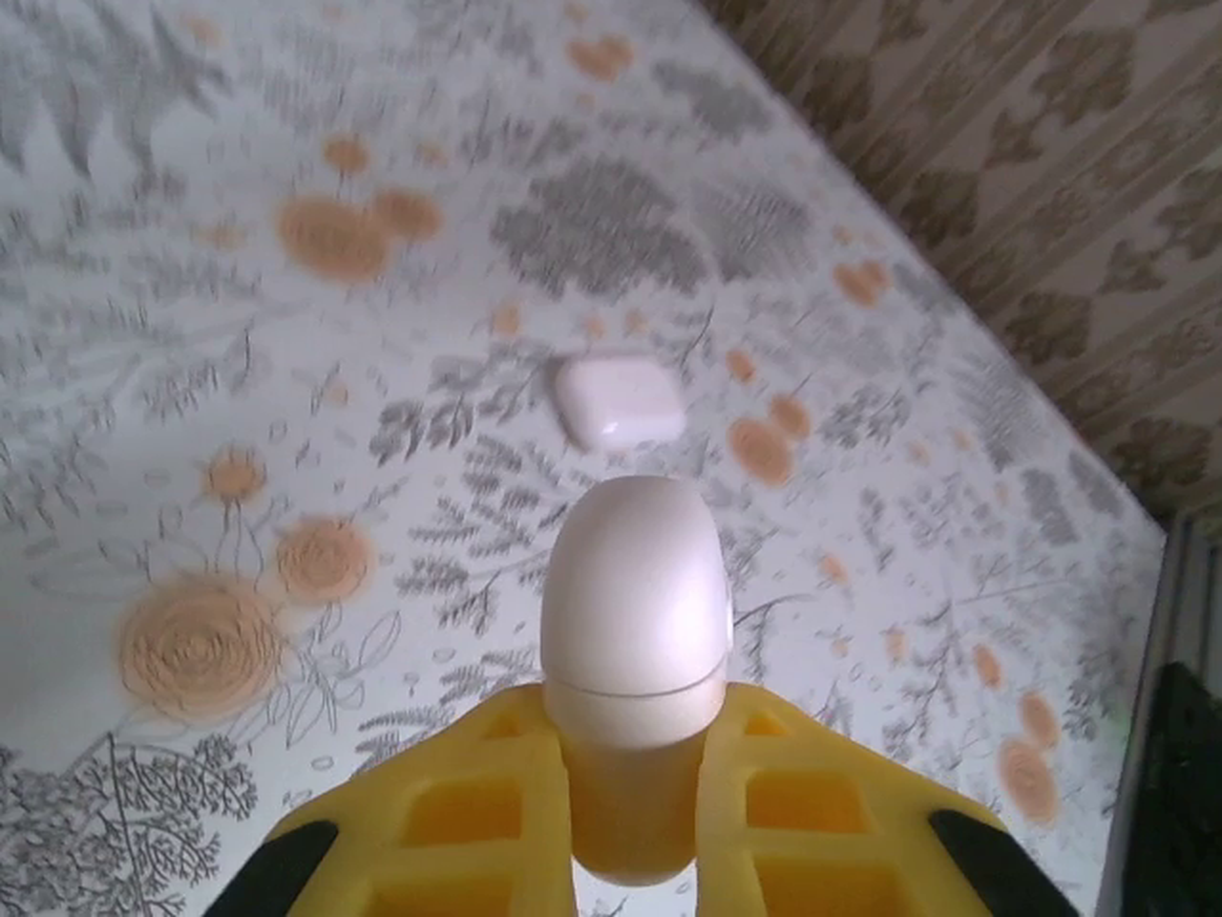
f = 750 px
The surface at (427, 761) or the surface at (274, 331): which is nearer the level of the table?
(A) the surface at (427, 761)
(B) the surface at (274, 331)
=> (B) the surface at (274, 331)
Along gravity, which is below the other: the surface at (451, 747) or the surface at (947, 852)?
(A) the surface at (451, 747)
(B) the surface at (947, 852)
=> (A) the surface at (451, 747)
